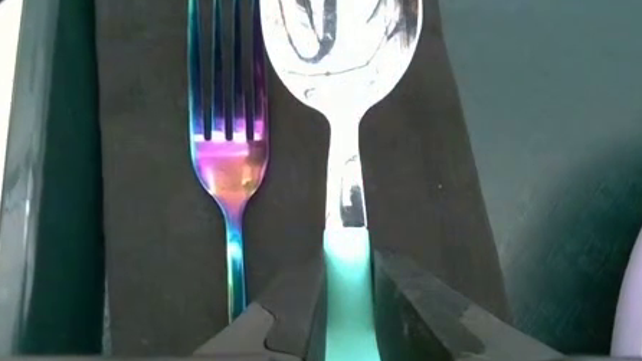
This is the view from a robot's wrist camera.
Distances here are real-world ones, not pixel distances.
**Question:** Quick check: how far is the spot at 130,89 from the spot at 186,58?
**Answer:** 2.1 cm.

**Question:** Is the spot at 49,305 at less than 7 cm from the camera? Reply YES or NO.
**Answer:** NO.

**Question:** Tell me the distance from the viewpoint to the spot at 130,89.
**Answer:** 15.1 cm.

